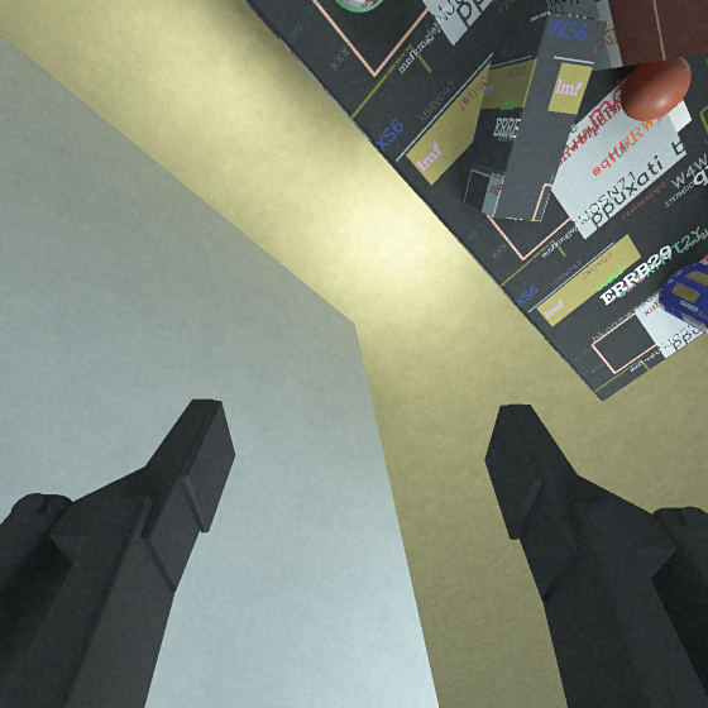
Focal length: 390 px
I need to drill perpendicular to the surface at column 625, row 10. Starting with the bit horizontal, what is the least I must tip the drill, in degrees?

About 0 deg.

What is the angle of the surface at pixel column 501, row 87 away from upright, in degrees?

About 0 deg.

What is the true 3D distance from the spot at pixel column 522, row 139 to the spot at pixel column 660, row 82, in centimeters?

About 11.4 centimeters.

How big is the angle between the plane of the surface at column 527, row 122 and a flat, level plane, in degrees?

About 1 deg.

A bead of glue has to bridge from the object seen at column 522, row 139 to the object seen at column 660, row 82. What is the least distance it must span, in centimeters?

About 6.1 centimeters.

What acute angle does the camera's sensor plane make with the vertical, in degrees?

About 58 deg.

